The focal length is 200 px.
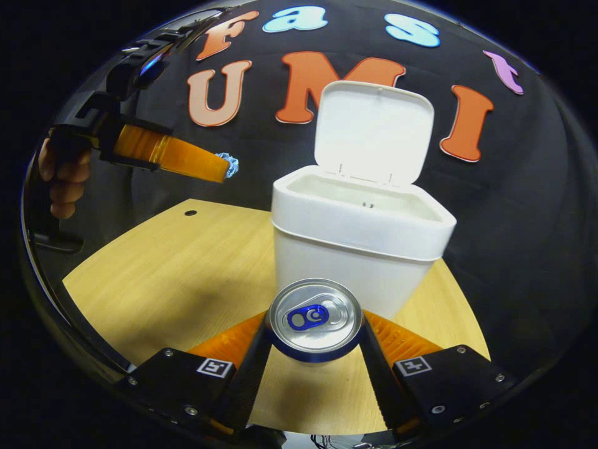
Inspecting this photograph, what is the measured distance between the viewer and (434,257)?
20.2 cm

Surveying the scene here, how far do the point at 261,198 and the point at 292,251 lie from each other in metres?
0.612

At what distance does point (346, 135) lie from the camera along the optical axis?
0.334 metres

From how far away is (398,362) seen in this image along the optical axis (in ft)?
0.204

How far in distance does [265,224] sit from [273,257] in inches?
8.72

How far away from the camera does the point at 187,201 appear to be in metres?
0.884

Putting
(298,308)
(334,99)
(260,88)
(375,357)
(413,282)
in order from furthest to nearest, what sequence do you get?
(260,88) → (334,99) → (413,282) → (298,308) → (375,357)

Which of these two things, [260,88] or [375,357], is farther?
[260,88]

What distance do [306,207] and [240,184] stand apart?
0.683m

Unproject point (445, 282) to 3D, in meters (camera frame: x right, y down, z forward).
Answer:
(0.474, 0.214, 0.497)

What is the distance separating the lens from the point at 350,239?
0.724 ft

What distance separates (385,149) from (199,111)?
800mm

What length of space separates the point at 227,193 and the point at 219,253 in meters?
0.412

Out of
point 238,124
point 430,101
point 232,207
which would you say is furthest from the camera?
point 232,207

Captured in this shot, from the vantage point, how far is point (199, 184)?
2.821ft

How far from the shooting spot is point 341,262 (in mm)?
246

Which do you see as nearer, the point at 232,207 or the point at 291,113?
the point at 291,113

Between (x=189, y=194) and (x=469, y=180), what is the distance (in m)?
1.177

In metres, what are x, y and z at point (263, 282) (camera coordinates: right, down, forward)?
(-0.093, 0.167, 0.487)

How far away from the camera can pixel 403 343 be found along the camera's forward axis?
0.084 meters

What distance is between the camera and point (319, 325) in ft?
0.384

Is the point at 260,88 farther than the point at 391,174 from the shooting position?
Yes

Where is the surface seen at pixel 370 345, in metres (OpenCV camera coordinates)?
(0.041, 0.081, 0.092)
